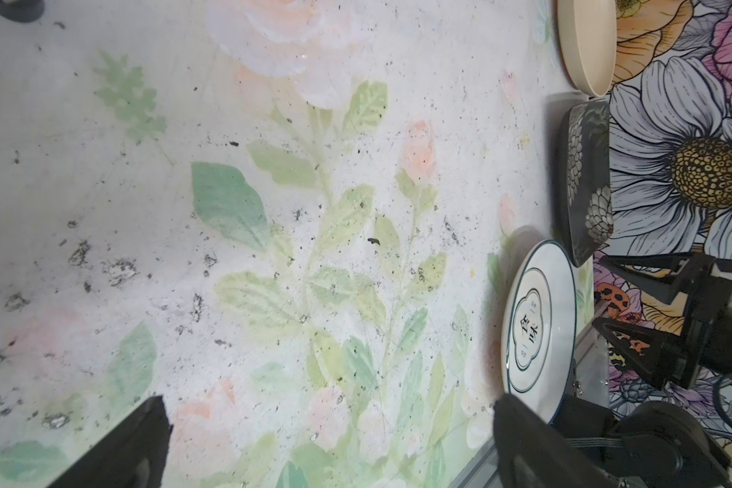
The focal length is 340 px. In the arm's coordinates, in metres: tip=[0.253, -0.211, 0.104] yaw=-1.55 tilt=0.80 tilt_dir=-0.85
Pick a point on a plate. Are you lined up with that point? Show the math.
Plate: at (539, 333)
Spot straight below the gripper: (210, 336)
Gap right in the image ≈ 0.392 m
Gap up in the image ≈ -0.069 m
Image right, in the arm's axes = (cos(yaw), sin(yaw)) = (cos(-1.55), sin(-1.55)) = (0.021, -1.000)
Image up, in the arm's axes = (-sin(yaw), cos(yaw)) = (1.000, 0.021)
Move = gap right · image right + gap up · image up = 0.392 · (0.021, -1.000) + (-0.069) · (1.000, 0.021) = (-0.061, -0.393) m
Target = tip + move = (0.253, -0.211) + (-0.061, -0.393) = (0.192, -0.604) m
Length of the move = √((-0.061)² + (-0.393)²) = 0.398 m
Lined up (within 0.02 m)? 0.398 ≥ 0.02, so no
